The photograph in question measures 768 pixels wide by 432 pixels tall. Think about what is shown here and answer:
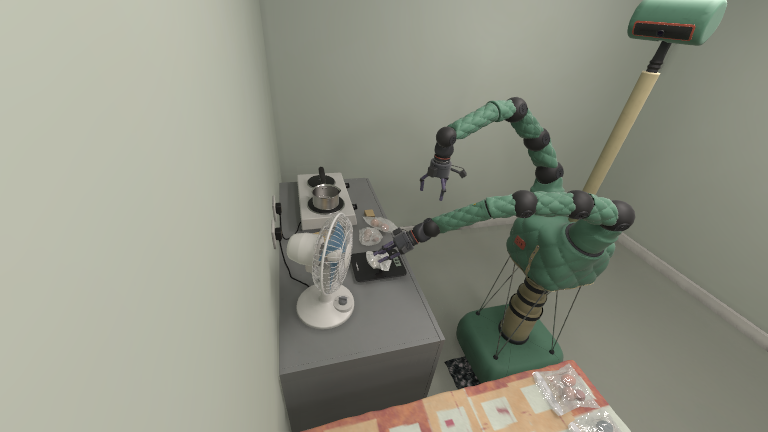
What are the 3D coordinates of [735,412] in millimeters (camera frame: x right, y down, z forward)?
(2003, 1120, 1761)

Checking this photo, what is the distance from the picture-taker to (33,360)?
0.125 metres

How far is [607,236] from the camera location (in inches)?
45.79

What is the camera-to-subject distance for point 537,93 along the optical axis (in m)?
2.400

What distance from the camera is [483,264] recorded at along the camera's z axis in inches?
103.36

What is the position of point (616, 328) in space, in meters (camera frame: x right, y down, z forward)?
(1.641, 0.794, 2.181)

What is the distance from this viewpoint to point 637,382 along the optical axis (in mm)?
1863

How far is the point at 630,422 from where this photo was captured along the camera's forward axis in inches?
65.85

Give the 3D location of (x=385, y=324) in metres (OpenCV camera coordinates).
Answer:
(0.005, 0.387, 1.103)

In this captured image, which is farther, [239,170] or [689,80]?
[689,80]

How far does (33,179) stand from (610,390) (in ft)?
8.084

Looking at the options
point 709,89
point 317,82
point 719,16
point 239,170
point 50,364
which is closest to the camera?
point 50,364

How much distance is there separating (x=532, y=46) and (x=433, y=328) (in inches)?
83.00

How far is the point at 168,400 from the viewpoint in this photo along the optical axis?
0.770ft

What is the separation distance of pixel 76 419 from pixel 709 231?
136.19 inches

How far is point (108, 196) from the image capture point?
0.184 metres

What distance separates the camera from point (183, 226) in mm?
297

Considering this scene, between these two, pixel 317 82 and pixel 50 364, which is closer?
pixel 50 364

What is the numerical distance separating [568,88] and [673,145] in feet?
3.366

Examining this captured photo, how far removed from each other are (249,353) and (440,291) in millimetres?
1938

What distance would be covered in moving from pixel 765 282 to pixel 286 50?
11.440ft

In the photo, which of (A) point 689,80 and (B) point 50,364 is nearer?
(B) point 50,364

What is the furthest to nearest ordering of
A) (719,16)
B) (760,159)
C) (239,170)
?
1. (760,159)
2. (719,16)
3. (239,170)
